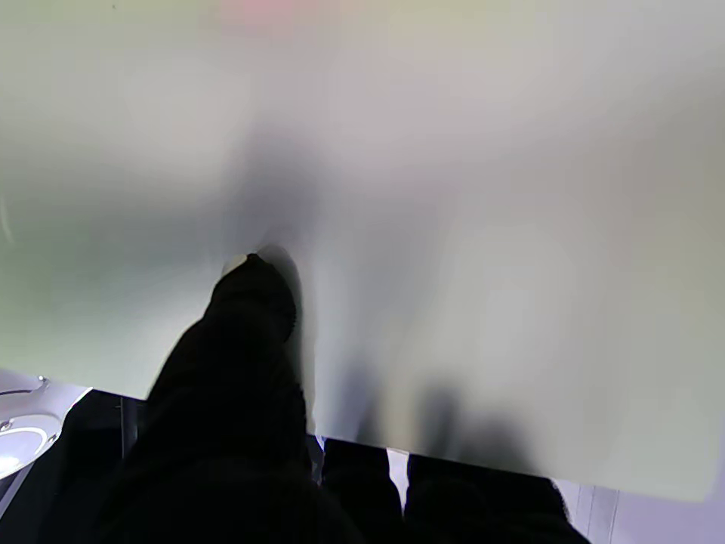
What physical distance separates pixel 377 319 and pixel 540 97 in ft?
0.220

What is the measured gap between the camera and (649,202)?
99 millimetres

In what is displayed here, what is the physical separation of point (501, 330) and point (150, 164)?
10.7 cm

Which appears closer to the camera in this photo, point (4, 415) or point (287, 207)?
point (287, 207)

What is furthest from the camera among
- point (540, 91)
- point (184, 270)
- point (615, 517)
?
point (615, 517)

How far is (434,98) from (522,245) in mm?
42

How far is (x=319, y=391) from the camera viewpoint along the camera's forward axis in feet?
0.377

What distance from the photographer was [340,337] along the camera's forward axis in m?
0.114

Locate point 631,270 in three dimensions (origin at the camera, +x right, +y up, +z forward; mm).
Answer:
(66, 0, 102)

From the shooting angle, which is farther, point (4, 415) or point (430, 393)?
point (4, 415)

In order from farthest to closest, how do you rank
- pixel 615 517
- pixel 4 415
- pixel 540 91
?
1. pixel 615 517
2. pixel 4 415
3. pixel 540 91

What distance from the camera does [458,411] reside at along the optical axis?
0.109 meters

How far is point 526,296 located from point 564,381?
0.024 metres

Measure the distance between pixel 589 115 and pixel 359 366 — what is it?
0.084m

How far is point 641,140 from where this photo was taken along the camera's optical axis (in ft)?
0.318

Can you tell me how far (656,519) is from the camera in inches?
19.76

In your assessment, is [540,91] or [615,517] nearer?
[540,91]

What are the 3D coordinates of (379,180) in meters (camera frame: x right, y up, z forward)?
(0.004, 0.024, 0.109)

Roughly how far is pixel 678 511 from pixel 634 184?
23.21 inches

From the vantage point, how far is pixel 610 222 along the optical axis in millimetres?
101

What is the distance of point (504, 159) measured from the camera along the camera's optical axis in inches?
4.04

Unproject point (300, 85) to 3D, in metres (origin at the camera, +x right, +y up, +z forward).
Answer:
(-0.016, 0.048, 0.108)

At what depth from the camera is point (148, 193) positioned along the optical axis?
118mm
